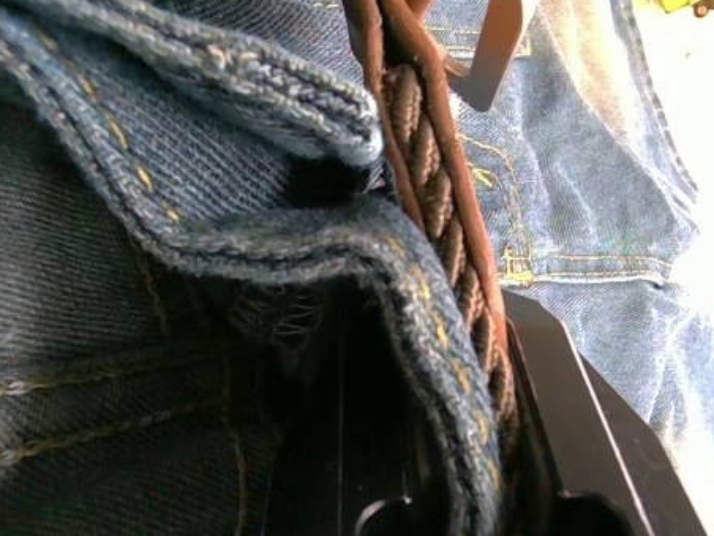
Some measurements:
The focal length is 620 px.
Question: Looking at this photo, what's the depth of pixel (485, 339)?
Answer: 6.3 cm.

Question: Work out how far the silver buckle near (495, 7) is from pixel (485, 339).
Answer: 4.6 cm.

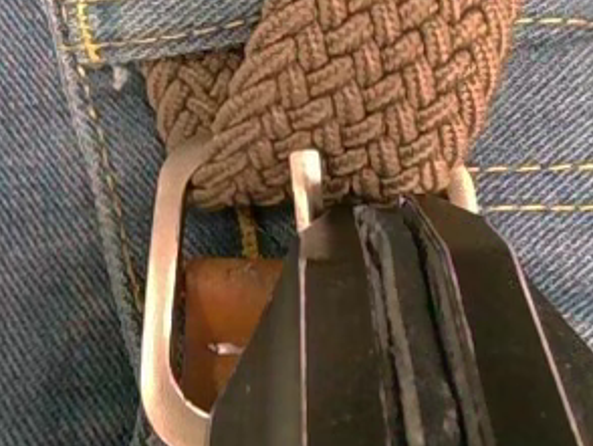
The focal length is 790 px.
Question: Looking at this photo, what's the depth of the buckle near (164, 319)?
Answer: 9.1 cm.

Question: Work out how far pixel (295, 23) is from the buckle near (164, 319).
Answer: 3.7 cm.

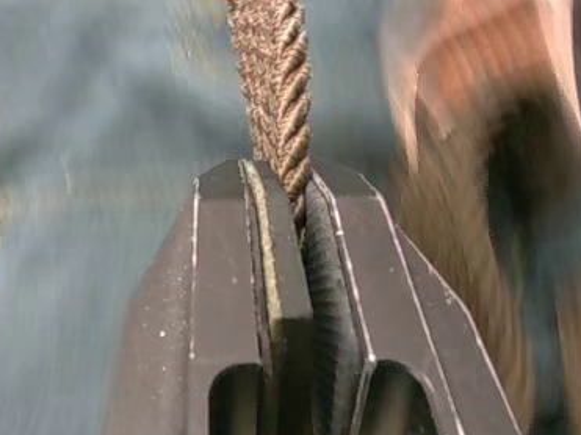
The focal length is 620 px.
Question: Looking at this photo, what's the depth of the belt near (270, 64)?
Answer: 8.6 cm.

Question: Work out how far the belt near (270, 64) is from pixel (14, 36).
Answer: 19.2 cm.

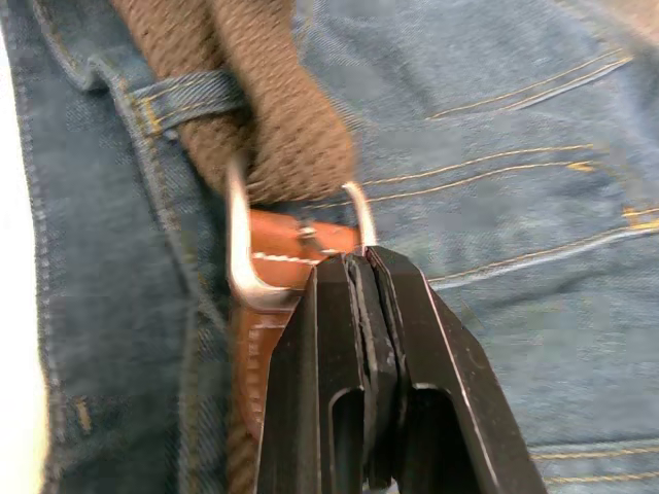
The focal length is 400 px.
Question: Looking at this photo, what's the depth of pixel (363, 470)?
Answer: 6.1 cm.

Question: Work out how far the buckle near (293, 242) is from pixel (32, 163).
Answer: 7.9 cm.

